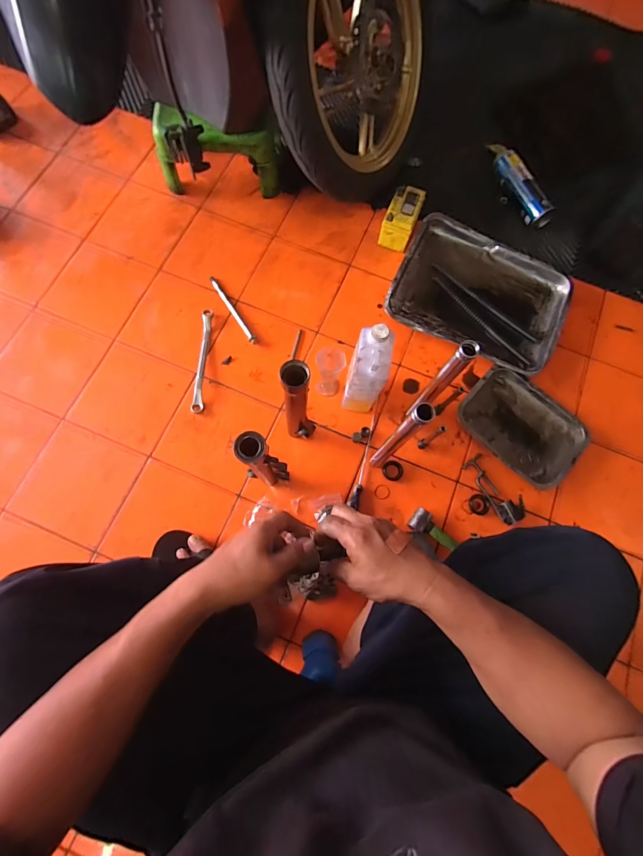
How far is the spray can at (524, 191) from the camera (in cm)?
95.5
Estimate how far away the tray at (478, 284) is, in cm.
86.9
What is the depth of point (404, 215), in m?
0.87
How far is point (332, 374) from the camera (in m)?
0.73
